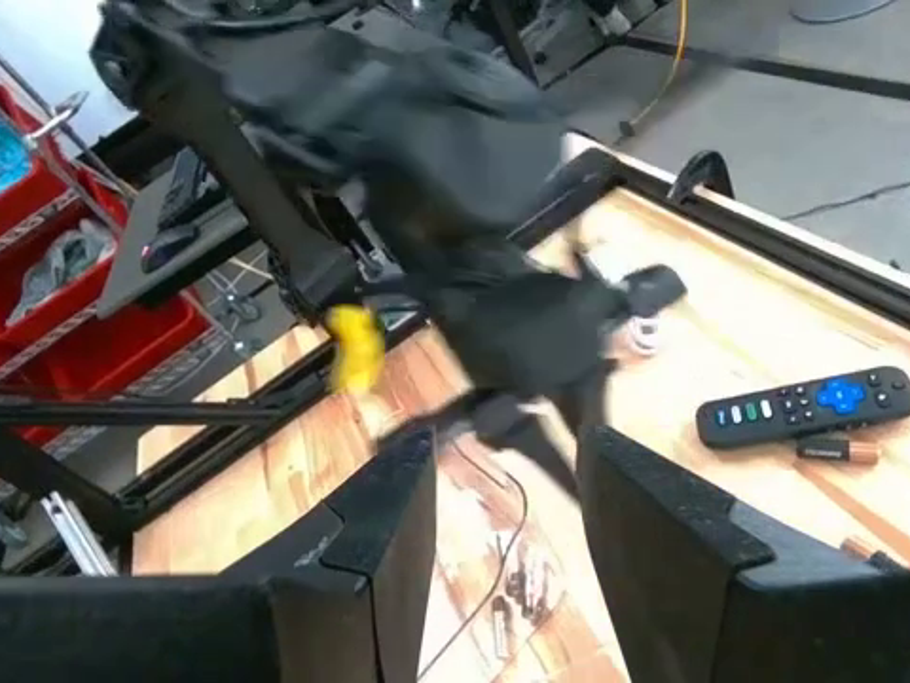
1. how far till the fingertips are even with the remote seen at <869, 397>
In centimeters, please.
28.2 cm
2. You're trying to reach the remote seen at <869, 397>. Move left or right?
Right
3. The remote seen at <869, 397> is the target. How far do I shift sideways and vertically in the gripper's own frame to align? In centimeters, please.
27.0 cm to the right; 12.7 cm down
